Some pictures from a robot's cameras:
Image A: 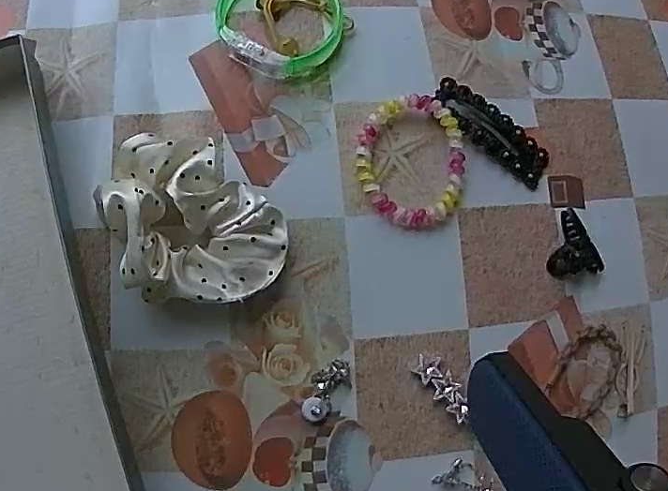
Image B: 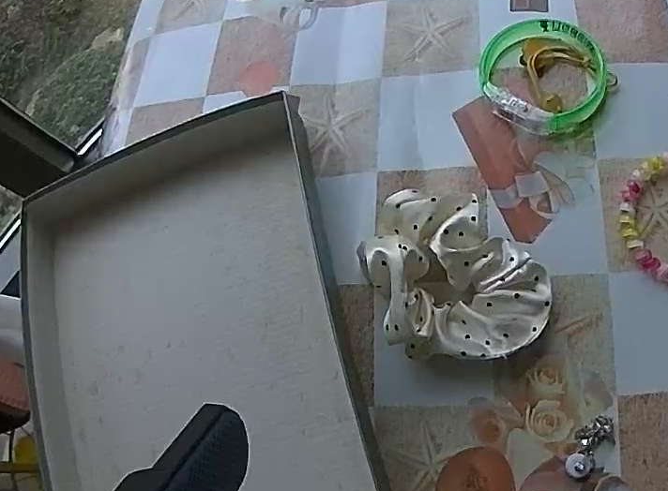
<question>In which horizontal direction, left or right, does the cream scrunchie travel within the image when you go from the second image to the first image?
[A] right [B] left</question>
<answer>B</answer>
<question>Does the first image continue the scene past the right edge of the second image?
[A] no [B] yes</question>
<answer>B</answer>
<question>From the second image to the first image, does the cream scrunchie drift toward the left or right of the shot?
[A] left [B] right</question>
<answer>A</answer>
